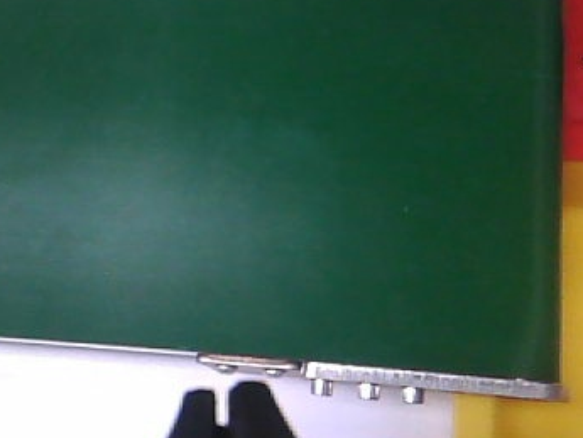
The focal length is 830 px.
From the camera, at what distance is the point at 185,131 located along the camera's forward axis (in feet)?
0.898

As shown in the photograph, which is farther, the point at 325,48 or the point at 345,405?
the point at 345,405

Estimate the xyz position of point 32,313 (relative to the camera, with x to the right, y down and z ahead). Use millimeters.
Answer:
(-83, 30, 260)

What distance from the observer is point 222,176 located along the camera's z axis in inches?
10.65

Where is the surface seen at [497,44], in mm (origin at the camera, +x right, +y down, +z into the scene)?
(67, -57, 280)

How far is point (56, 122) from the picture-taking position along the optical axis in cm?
27.4

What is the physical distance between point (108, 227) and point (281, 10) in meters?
0.093

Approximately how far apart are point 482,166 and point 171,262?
0.104 meters

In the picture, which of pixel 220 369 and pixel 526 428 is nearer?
pixel 220 369

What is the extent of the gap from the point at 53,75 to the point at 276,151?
0.263ft

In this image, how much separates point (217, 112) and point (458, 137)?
0.258 feet

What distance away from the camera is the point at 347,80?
278mm

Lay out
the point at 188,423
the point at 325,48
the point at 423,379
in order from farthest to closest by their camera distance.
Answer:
the point at 325,48, the point at 423,379, the point at 188,423

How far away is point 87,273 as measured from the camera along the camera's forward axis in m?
0.263

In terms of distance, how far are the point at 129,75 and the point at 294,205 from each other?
0.071 metres

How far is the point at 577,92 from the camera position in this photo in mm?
345

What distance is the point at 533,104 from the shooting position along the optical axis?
27.6 centimetres

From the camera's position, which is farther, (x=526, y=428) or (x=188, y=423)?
(x=526, y=428)

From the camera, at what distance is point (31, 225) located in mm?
266

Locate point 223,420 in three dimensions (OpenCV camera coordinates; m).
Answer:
(-0.016, 0.047, 0.194)

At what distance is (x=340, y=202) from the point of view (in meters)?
0.270

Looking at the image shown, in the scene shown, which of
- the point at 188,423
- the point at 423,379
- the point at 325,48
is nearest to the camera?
the point at 188,423
